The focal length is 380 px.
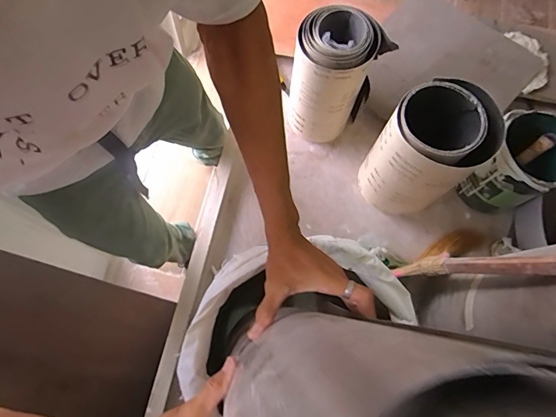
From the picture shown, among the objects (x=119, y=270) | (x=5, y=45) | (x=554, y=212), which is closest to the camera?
(x=5, y=45)

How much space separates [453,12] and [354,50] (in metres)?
0.535

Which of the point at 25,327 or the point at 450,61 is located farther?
the point at 450,61

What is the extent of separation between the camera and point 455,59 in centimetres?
108.8

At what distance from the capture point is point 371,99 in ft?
3.517

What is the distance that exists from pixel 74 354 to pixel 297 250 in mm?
593

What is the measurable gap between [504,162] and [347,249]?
0.537 m

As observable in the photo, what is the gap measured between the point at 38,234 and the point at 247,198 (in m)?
0.510

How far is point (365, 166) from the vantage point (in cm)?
97.0

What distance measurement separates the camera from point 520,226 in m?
0.999

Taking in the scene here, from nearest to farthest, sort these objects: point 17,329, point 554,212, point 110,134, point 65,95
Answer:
point 65,95 < point 110,134 < point 17,329 < point 554,212

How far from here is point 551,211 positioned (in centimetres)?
106.3

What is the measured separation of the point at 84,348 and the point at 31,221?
0.312 meters

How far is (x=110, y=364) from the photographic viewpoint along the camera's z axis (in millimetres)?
847

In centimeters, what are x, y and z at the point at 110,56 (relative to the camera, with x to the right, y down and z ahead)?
(-12.5, -11.2, 27.4)

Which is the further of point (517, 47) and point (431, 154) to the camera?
point (517, 47)

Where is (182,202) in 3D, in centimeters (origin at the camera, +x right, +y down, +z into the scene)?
(-35.7, -2.1, 139.1)

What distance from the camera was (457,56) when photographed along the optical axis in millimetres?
1087

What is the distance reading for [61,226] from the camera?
0.636 m

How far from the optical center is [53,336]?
708 mm

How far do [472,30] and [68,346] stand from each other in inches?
50.60

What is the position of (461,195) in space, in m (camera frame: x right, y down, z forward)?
(0.496, -0.034, 1.055)
